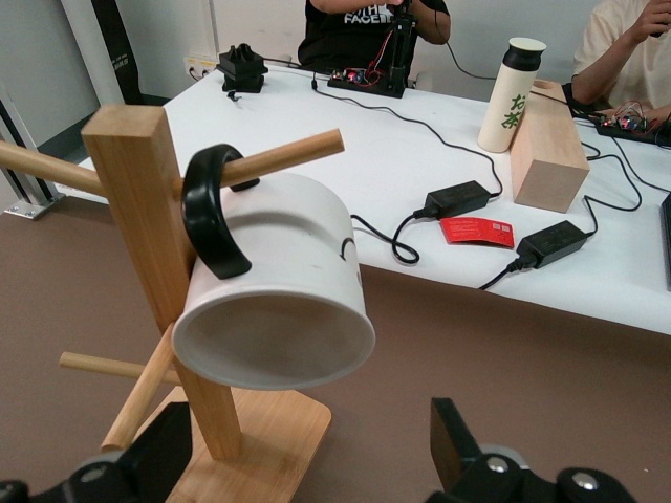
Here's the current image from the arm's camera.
The white side table at (418, 157) lies at roughly 0.821 m from the camera.
The cup at (283, 282) lies at roughly 0.166 m from the camera.
The spot at pixel (106, 479) lies at roughly 0.101 m from the camera.
The spot at pixel (192, 217) lies at roughly 0.157 m from the camera.
The spot at pixel (597, 178) lies at roughly 0.818 m from the camera.
The spot at pixel (122, 163) lies at roughly 0.156 m from the camera.
The spot at pixel (26, 481) sits 0.360 m from the camera.
Between the spot at pixel (204, 24) and the spot at pixel (388, 280), the more distant from the lens is the spot at pixel (204, 24).
